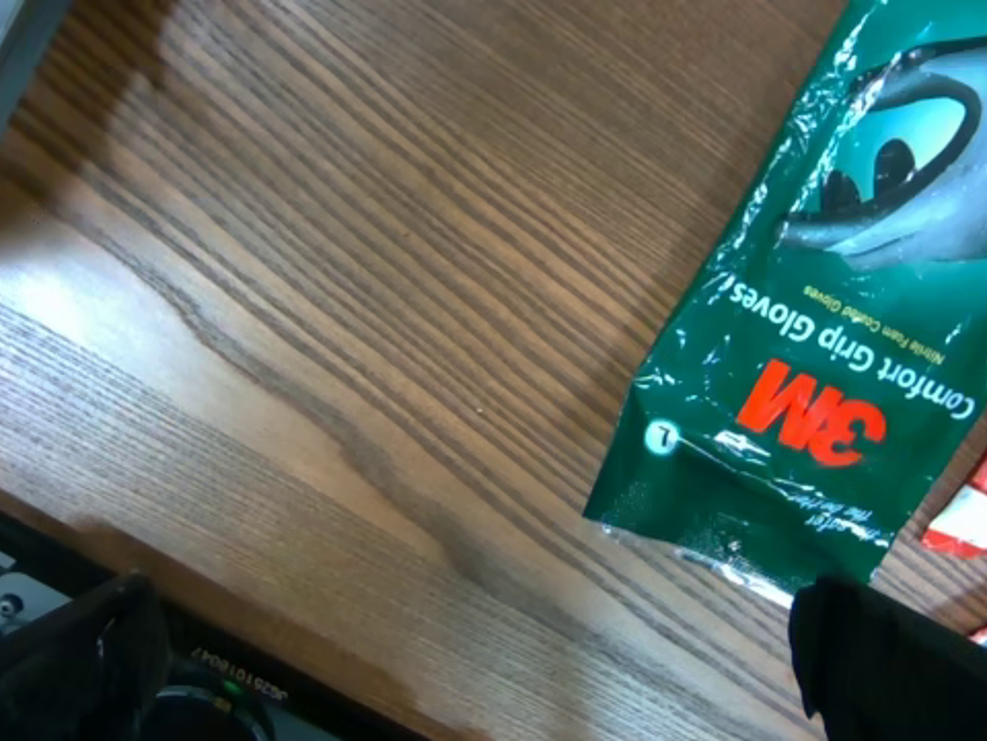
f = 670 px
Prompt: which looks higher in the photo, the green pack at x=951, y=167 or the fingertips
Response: The green pack at x=951, y=167.

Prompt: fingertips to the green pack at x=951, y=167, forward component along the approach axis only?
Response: 17.4 cm.

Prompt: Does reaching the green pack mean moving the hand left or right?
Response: Right.

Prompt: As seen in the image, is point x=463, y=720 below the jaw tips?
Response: Yes.

